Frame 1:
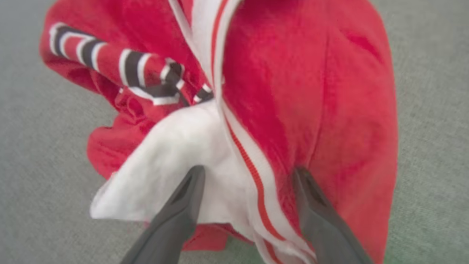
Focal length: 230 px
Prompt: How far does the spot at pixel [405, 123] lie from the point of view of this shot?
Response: 131 mm

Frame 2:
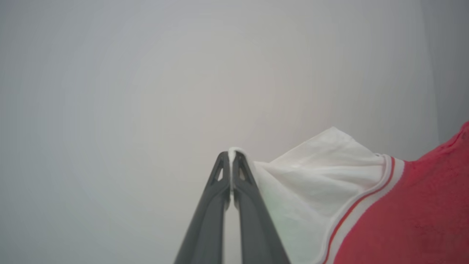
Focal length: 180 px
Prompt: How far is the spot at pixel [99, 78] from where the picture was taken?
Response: 376 mm

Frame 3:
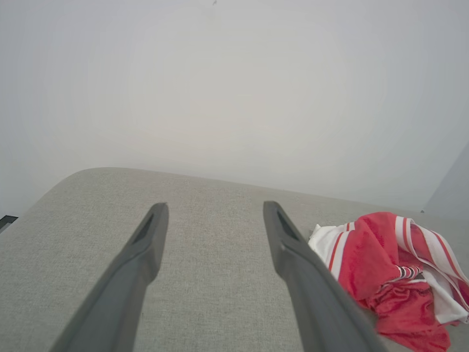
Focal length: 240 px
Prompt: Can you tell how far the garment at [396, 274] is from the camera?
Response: 262 mm

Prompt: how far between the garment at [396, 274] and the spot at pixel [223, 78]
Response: 485 mm

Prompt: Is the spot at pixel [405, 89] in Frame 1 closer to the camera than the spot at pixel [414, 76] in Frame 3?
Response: yes

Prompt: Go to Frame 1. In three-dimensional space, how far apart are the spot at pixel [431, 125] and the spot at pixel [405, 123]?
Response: 15 mm

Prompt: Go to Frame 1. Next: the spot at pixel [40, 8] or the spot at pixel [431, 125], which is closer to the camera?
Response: the spot at pixel [431, 125]

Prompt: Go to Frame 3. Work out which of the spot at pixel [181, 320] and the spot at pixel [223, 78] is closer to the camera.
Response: the spot at pixel [181, 320]

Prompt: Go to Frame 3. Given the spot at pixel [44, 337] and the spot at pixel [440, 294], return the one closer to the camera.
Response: the spot at pixel [44, 337]

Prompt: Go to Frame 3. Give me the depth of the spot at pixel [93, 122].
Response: 590 mm

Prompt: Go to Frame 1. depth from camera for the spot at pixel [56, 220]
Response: 148 mm

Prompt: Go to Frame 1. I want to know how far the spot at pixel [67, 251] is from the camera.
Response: 138 mm

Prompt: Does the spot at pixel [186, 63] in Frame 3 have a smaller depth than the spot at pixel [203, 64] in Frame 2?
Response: no

